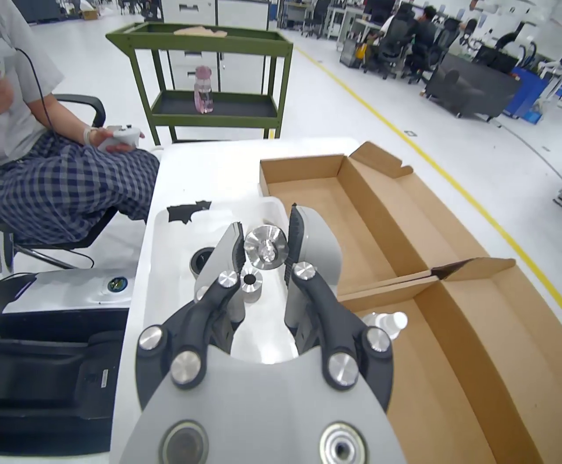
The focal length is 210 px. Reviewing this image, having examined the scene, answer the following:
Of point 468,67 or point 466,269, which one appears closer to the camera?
point 466,269

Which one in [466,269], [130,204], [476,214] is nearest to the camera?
[466,269]

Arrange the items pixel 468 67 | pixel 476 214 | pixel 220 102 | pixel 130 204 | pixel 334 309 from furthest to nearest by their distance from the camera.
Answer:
pixel 468 67
pixel 476 214
pixel 220 102
pixel 130 204
pixel 334 309

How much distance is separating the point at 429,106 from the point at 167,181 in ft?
11.98

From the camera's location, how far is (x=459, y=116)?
261.3 cm

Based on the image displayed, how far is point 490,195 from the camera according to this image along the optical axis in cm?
160.3

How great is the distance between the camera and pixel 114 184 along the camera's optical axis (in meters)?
0.41

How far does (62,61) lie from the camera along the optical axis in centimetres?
255.1

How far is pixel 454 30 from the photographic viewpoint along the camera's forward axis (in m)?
2.67

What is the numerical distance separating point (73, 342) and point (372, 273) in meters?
0.82

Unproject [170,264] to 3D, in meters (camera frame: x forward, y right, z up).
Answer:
(0.356, -0.175, -0.070)

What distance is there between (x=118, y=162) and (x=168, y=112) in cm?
76.5

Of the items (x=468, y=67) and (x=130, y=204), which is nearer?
(x=130, y=204)

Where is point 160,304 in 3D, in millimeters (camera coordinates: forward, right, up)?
(315, -170, -123)

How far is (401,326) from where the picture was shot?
0.626 ft

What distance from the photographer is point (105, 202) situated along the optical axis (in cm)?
41.6

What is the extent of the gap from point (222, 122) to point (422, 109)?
9.643 ft

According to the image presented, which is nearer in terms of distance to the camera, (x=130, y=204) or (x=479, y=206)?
(x=130, y=204)

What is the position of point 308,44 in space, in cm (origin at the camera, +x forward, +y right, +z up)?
(446.9, 80.3, 398.1)

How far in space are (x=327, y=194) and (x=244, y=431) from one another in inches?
19.13

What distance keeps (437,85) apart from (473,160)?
5.184ft

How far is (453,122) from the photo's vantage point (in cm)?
249.8

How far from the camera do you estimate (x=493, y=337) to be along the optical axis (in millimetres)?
261
